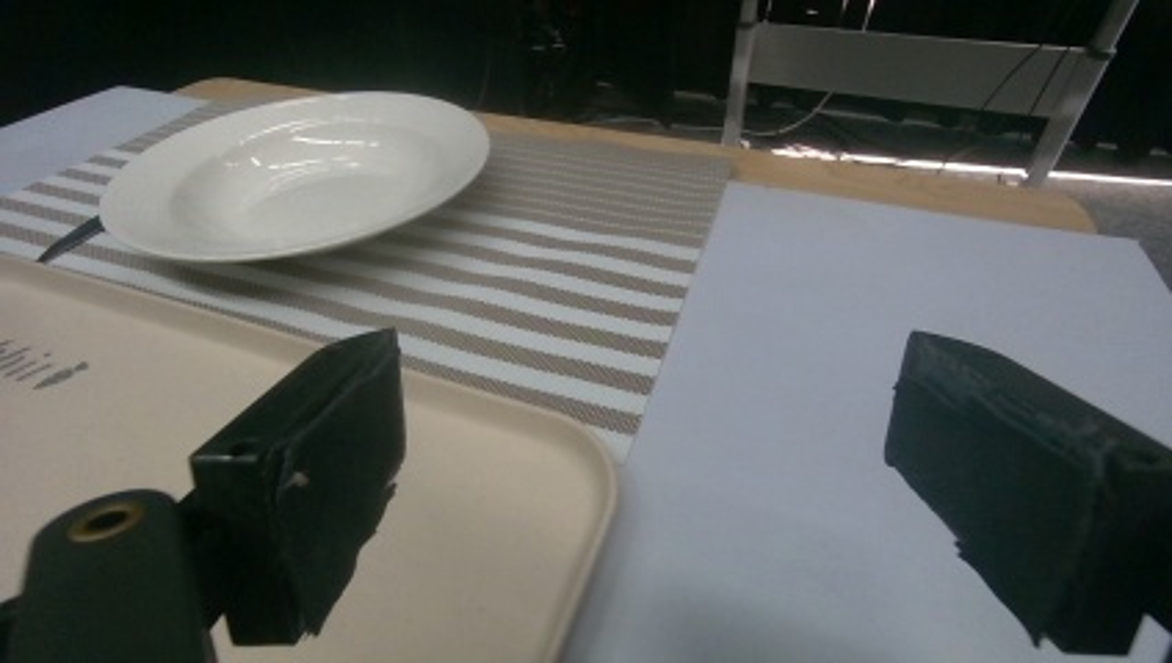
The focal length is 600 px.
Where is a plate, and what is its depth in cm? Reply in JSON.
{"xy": [302, 172], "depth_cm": 39.9}
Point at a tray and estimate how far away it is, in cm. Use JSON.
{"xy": [136, 368], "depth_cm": 26.6}
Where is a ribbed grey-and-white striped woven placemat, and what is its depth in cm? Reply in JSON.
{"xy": [526, 285], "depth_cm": 30.9}
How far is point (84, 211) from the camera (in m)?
0.381
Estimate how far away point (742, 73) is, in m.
1.573
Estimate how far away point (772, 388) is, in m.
0.253
